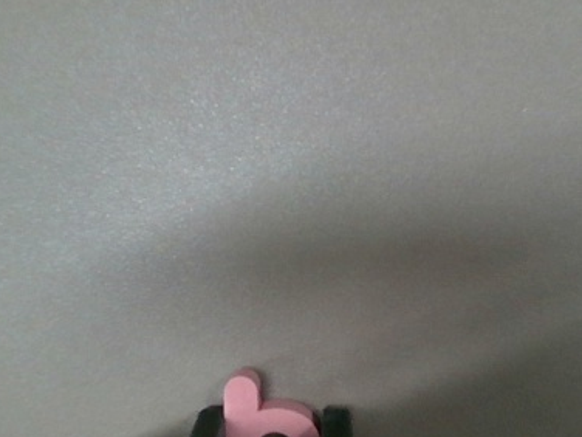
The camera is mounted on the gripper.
Range to the spot at (332,320)? Write numbers in words. Answer: Sixteen centimetres
What is the distance between the camera and the spot at (215,284)? Write numbers in words. Answer: Sixteen centimetres
What's the camera depth reading for the spot at (480,86)? Write numbers in words. Answer: Fifteen centimetres
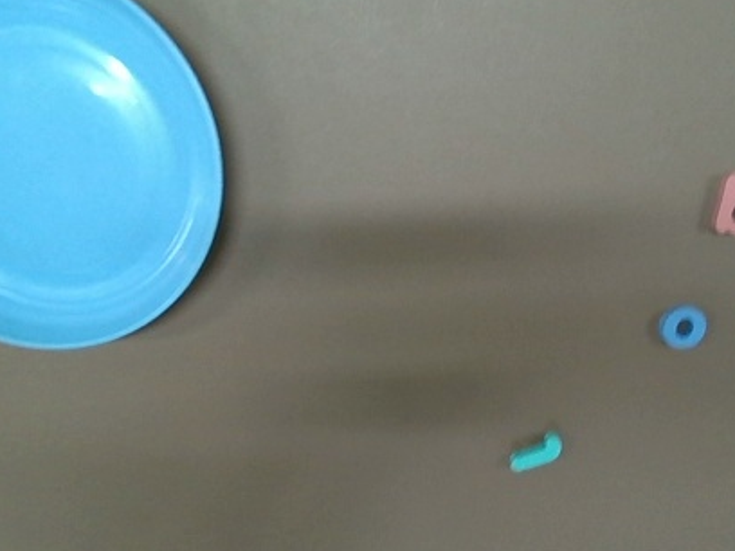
Range to the spot at (202,182)? Write numbers in words. Answer: Thirty-seven centimetres
What is the distance between the camera and the spot at (42,58)? Write numbers in words. Answer: Thirty-seven centimetres
What's the camera depth reading for the spot at (263,276)? Write numbers in words. Answer: Forty centimetres
